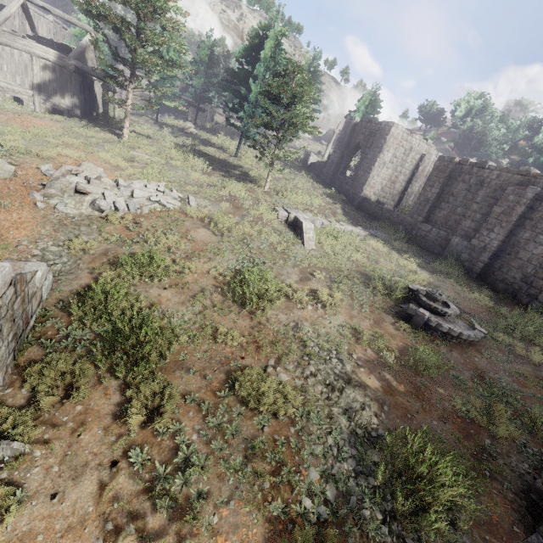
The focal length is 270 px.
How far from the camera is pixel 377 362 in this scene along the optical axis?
26.1 feet

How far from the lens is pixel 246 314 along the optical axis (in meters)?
8.45

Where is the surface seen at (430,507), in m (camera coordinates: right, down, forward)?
(2.82, 4.18, 4.81)

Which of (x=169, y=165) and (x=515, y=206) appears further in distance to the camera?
(x=169, y=165)

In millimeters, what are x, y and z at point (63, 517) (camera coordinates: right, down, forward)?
(-2925, 3449, 3812)

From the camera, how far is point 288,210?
15414 millimetres

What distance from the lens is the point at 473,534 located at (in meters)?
4.66

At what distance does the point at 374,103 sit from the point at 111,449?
44.0 meters

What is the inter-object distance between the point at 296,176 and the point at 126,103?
14013mm

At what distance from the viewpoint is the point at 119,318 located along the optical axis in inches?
265

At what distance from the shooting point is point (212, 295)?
870 centimetres

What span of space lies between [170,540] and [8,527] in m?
2.11

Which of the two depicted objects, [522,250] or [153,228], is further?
[522,250]

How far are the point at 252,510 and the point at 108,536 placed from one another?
2048 mm

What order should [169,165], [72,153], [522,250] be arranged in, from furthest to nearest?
[169,165] → [522,250] → [72,153]

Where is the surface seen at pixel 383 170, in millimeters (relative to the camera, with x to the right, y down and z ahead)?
(9394, -8465, 22859)

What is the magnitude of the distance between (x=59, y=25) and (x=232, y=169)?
3242 cm

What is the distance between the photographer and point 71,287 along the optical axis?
7.12 m

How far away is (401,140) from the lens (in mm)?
22438

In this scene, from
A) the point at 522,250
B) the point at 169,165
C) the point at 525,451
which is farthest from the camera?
the point at 169,165

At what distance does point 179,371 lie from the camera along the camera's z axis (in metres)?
6.20

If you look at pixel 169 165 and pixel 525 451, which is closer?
pixel 525 451

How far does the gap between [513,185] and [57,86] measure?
31.0 meters
